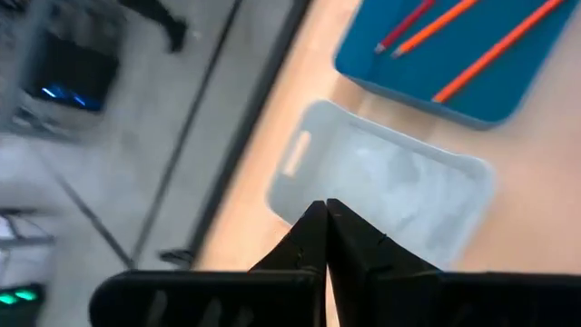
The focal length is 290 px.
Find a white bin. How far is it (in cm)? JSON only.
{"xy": [381, 183], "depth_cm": 34.9}
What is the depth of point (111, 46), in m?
2.463
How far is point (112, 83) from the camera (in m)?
2.422
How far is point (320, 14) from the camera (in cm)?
43.5
